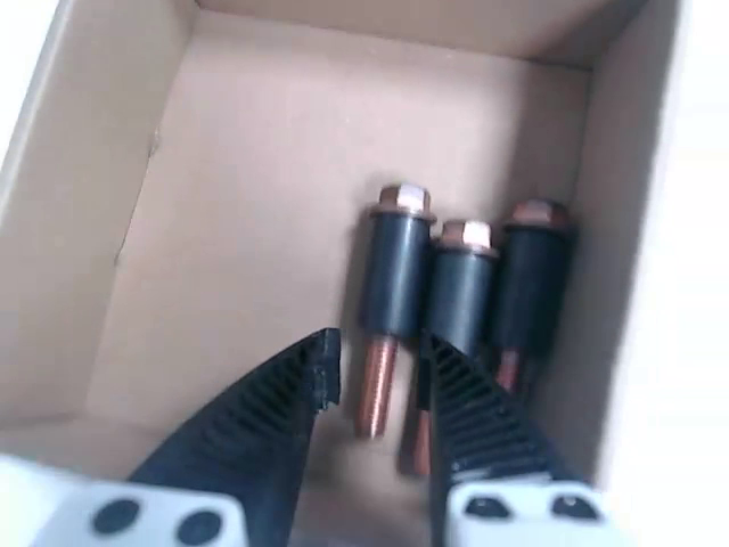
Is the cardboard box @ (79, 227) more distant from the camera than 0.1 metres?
yes
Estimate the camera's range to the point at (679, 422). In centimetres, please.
16.2 centimetres or so.
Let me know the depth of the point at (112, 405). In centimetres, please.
Roughly 17.8 centimetres.
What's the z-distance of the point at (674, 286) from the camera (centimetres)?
16.9 centimetres.
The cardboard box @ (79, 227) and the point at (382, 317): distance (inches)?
About 4.0 inches, straight-line.
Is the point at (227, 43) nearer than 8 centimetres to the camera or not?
no
